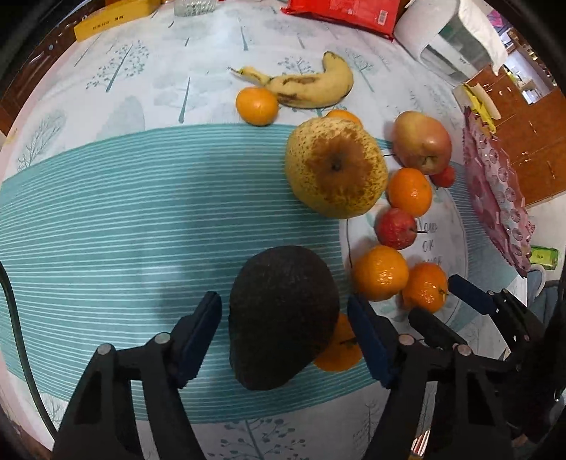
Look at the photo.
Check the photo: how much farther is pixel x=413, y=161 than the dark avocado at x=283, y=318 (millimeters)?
85 millimetres
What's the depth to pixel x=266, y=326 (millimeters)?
87 millimetres
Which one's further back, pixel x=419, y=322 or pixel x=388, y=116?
pixel x=388, y=116
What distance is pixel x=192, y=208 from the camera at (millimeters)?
139 millimetres
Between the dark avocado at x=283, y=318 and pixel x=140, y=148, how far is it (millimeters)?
162 millimetres
